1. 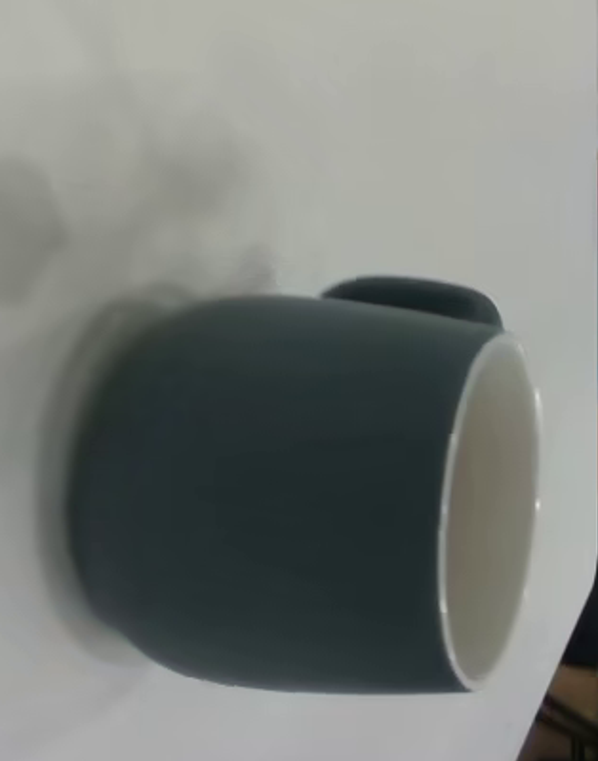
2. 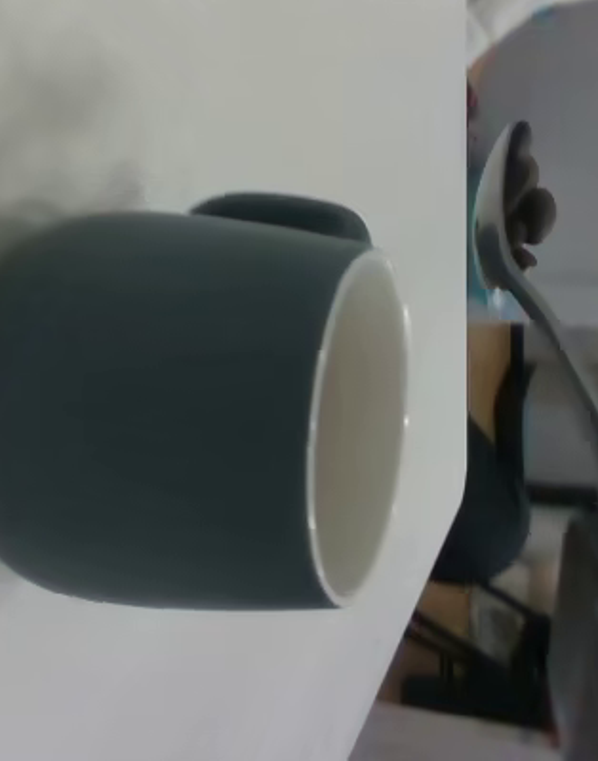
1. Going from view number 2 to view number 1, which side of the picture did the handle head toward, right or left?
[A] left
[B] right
B
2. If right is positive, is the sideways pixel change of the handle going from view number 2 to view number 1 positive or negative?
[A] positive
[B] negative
A
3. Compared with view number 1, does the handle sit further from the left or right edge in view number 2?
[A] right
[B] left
A
